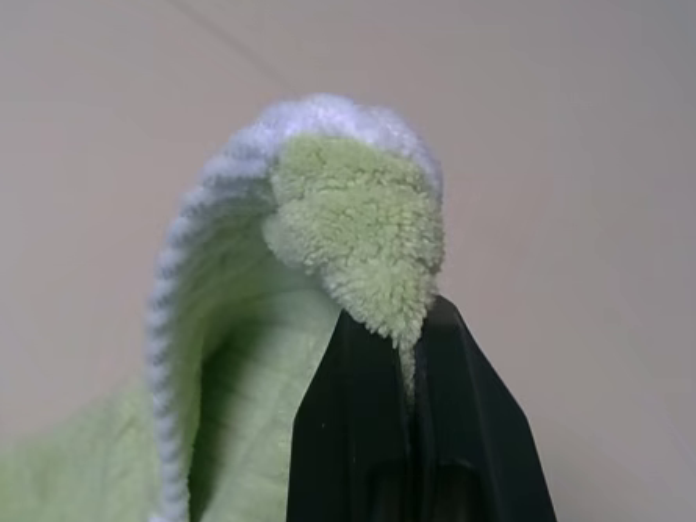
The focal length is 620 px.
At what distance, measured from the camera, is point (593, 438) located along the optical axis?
13.92 inches

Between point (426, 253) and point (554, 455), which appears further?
point (554, 455)

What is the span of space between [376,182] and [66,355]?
314mm

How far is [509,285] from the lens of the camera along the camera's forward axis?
40.4 centimetres

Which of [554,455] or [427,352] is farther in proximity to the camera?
[554,455]

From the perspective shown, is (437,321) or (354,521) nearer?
(354,521)

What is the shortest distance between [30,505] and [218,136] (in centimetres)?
29.5

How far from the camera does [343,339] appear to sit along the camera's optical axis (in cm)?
10.5

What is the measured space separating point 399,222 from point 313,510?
0.055m

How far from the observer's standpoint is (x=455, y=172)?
456 mm

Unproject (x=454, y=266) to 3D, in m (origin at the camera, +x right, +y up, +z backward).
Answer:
(0.071, -0.004, -0.411)

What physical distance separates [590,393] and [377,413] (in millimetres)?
317

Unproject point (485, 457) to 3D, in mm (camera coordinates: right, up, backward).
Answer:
(18, -26, -82)

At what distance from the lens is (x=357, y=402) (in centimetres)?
9.1

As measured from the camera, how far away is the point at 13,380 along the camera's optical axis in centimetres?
35.7

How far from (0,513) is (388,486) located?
25.1cm

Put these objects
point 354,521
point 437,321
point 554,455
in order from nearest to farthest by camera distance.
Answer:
point 354,521 < point 437,321 < point 554,455

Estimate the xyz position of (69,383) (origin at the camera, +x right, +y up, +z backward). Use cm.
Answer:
(-16.3, -7.2, -35.8)

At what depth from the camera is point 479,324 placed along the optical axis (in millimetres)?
388

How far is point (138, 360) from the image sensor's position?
0.367 meters

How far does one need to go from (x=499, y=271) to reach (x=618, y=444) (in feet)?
0.417

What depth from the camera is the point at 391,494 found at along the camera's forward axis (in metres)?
0.082

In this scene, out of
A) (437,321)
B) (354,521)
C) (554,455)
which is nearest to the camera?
(354,521)
